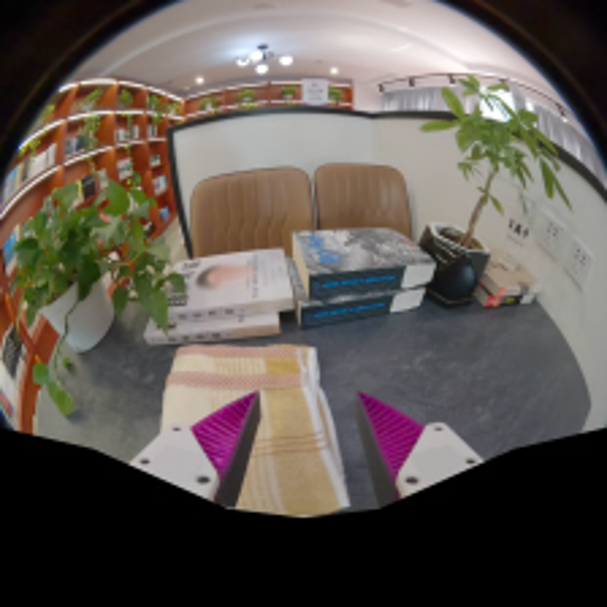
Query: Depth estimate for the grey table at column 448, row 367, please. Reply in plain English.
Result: Maybe 27.6 centimetres.
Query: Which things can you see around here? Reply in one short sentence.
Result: I can see two potted plants on the table, stacks of books, a folded cloth, two brown chairs, bookshelves, wall sockets and ceiling lights.
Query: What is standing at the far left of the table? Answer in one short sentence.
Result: It is a leafy green plant in a white pot.
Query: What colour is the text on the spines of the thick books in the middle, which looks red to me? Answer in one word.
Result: Blue
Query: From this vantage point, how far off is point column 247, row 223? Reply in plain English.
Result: It's roughly 75.0 centimetres from the lens.
